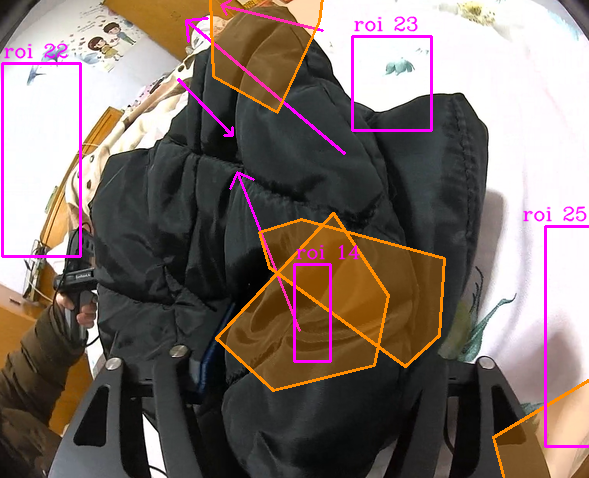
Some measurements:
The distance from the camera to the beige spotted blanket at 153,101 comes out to 0.778 m.
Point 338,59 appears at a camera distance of 0.241 m.
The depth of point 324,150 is 0.071 m.
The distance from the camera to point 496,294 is 0.085 m.
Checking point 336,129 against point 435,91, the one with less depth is point 336,129.
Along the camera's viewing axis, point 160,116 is 0.751 m out.
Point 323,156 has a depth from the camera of 0.071 m.
